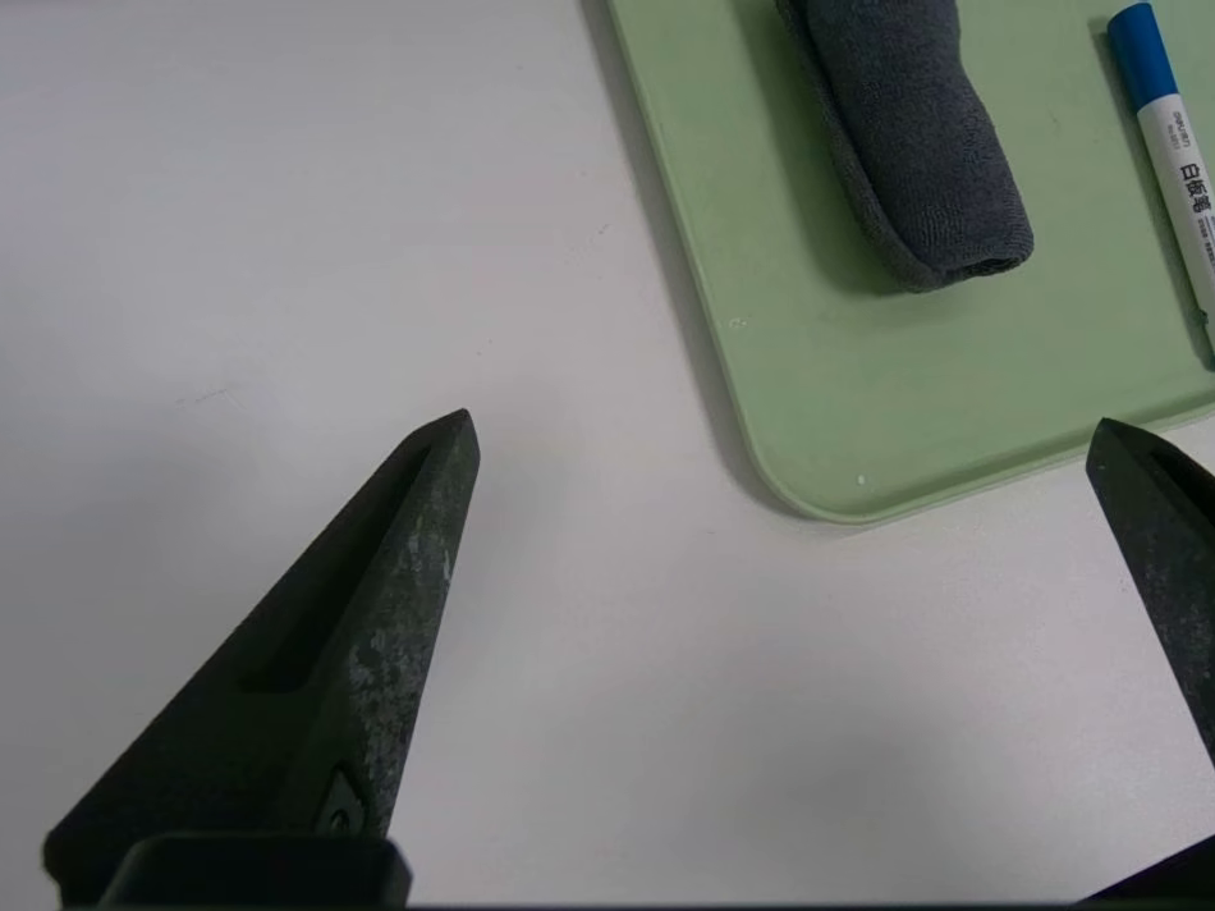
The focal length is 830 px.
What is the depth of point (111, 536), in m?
0.228
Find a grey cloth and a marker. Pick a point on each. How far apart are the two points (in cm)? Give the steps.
Grey cloth: pixel (925, 174), depth ≈ 25.2 cm
Marker: pixel (1214, 266), depth ≈ 30.2 cm
Difference across the image ≈ 12.1 cm
Depth difference = 30.2 − 25.2 = 5.0 cm
Total distance = √(difference across the image² + depth difference²) = √(12.1² + 5.0²) = 13.1 cm
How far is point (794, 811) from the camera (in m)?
0.256
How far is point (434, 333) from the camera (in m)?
0.255
